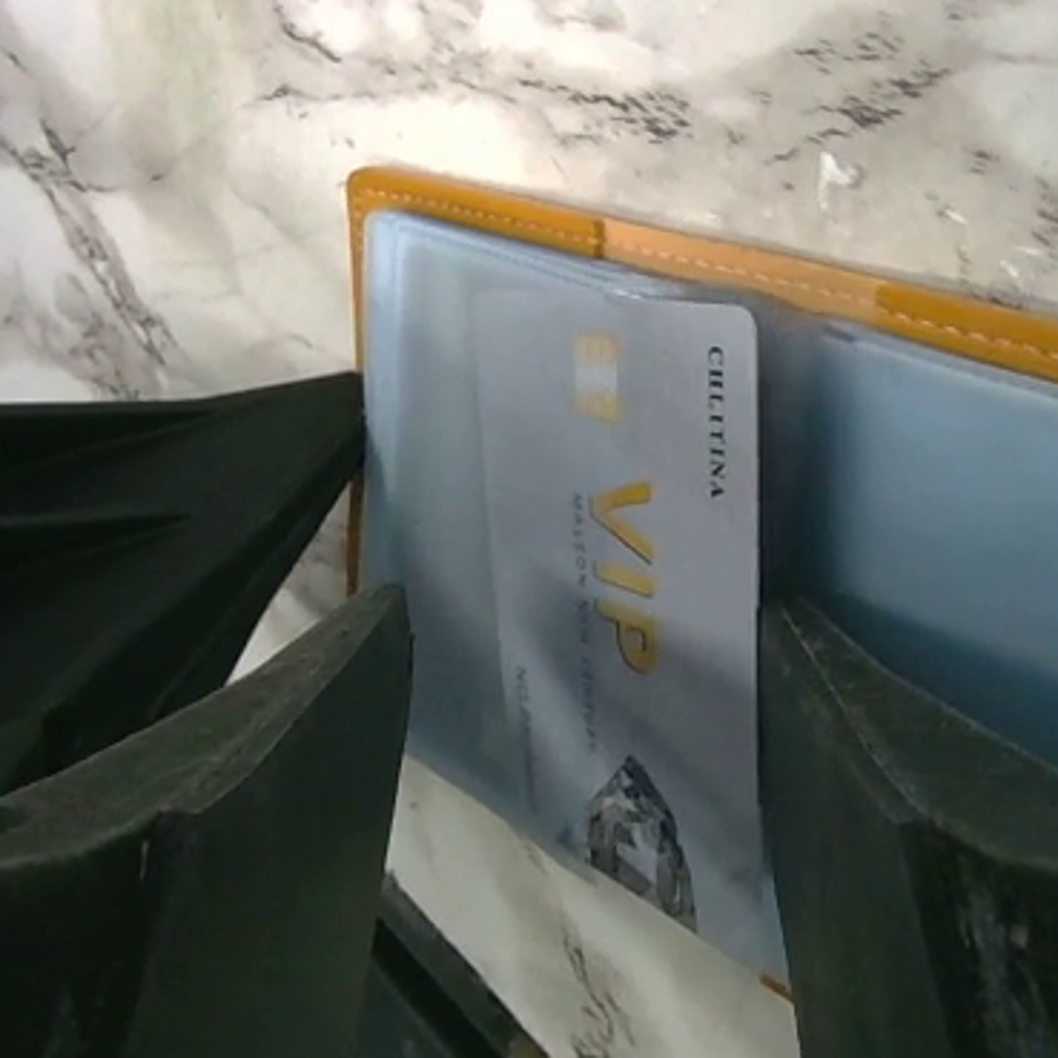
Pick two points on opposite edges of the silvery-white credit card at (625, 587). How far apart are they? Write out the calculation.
True size ≈ 8.5 cm
Edges: (614, 297), (638, 893)
Size in the image = √((638 − 614)² + (893 − 297)²) = 596 px
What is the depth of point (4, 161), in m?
0.293
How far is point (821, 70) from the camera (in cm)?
13.2
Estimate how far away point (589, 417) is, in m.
0.150
